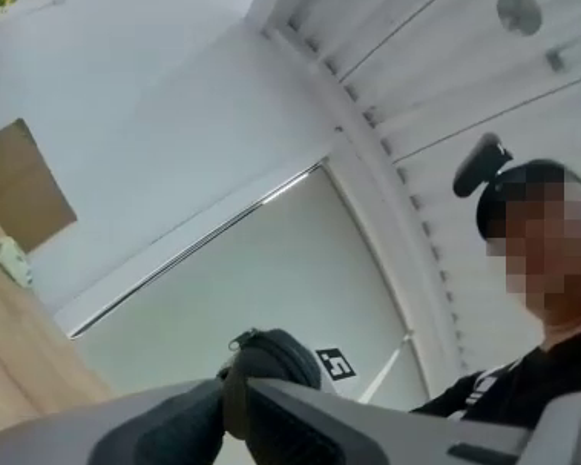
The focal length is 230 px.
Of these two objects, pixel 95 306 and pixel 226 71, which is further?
pixel 226 71

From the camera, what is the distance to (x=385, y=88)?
4.907 feet

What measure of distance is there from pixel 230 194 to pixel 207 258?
345 mm

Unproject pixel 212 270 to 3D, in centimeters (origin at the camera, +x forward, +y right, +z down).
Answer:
(110.0, -39.1, 19.1)

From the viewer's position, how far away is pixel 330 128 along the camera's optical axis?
5.393ft

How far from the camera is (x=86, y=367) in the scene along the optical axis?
1.544ft

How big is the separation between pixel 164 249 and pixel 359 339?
4.749 feet

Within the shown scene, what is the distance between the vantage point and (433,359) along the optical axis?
75.72 inches

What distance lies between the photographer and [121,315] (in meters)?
0.801

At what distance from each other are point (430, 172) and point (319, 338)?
4.505 feet

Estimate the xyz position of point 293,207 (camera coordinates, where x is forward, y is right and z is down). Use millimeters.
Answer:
(1482, 21, -155)

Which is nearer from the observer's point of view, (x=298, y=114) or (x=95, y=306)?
(x=95, y=306)

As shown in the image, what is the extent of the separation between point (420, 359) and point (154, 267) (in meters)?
2.396

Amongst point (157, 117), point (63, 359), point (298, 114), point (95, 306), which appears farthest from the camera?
point (298, 114)

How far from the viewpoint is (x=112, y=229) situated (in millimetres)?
735

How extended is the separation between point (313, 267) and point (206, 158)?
0.895 meters

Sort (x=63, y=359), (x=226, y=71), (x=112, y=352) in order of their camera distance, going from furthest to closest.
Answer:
(x=226, y=71) → (x=112, y=352) → (x=63, y=359)

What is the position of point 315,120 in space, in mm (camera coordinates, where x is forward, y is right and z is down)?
(1563, 185, -762)

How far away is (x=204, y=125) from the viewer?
42.24 inches

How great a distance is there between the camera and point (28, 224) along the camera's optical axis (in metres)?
0.528

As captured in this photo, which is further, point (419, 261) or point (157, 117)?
point (419, 261)

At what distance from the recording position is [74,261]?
0.622 metres

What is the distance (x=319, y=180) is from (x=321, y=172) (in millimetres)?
71
